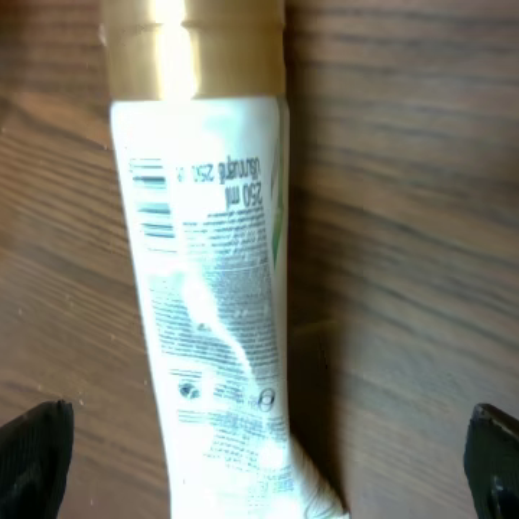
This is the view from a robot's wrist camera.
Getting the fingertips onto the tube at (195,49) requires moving 17 millimetres to the left, 70 millimetres up and 48 millimetres forward.
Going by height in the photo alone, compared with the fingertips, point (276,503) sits lower.
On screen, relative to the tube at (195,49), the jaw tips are lower.
